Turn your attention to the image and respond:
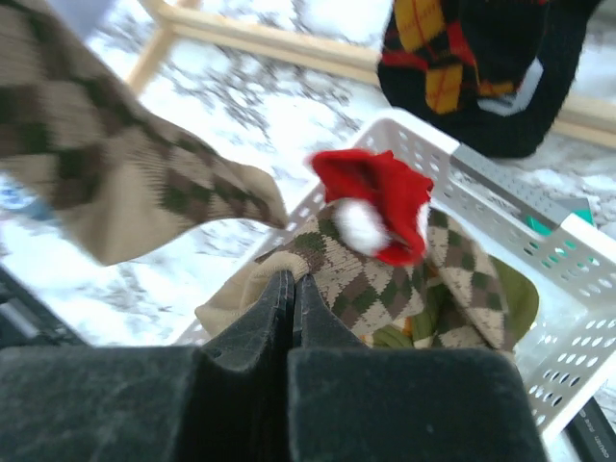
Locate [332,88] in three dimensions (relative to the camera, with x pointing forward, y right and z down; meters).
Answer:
(0.401, 0.023, -0.155)

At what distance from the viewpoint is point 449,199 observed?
1.018 ft

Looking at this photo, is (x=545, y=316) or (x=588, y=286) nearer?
(x=588, y=286)

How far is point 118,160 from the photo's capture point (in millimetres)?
166

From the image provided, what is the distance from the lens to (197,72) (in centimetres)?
46.8

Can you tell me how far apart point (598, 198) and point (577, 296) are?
8.6 centimetres

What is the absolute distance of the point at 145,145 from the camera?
179 millimetres

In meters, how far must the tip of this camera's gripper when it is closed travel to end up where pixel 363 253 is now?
0.031

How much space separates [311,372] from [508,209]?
0.873ft

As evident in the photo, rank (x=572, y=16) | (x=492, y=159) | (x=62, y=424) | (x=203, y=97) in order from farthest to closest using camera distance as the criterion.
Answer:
1. (x=203, y=97)
2. (x=492, y=159)
3. (x=572, y=16)
4. (x=62, y=424)

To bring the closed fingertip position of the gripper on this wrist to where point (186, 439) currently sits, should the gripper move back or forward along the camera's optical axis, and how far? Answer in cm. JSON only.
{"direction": "back", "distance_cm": 11.6}

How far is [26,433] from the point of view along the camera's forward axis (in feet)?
0.095

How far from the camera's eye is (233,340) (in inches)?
3.24

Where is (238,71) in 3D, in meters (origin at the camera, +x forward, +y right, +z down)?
(0.448, -0.087, -0.193)

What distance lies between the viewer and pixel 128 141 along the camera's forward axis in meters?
0.173

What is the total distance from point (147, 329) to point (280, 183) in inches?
7.94

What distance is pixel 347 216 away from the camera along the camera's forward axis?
0.153m

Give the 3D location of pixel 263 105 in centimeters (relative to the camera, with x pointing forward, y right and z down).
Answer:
(42.2, -5.4, -14.4)

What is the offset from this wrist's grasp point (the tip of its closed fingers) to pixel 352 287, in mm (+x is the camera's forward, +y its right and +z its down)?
(5, 23, 2)

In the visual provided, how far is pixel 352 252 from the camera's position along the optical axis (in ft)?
0.517

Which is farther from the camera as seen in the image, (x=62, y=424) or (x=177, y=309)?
(x=177, y=309)

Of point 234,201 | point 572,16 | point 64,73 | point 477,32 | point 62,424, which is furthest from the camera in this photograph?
point 572,16

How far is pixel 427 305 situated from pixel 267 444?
0.724 ft

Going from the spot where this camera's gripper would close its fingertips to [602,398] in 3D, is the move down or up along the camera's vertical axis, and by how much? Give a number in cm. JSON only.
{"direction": "down", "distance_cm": 9.5}

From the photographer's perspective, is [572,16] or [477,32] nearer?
[477,32]
